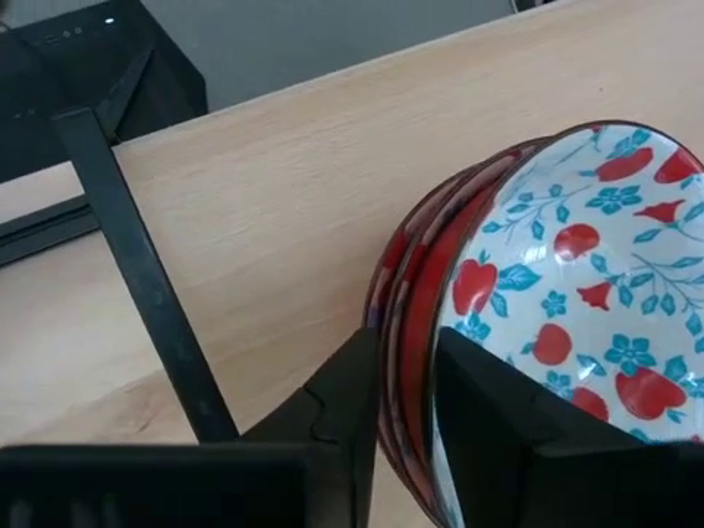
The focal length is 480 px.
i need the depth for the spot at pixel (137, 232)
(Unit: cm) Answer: roughly 14.2 cm
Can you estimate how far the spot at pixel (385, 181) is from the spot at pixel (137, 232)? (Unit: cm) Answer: roughly 9.2 cm
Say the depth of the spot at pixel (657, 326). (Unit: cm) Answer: roughly 14.9 cm
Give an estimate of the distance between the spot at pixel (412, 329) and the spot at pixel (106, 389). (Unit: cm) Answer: roughly 25.5 cm
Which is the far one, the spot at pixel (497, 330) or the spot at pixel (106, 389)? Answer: the spot at pixel (106, 389)
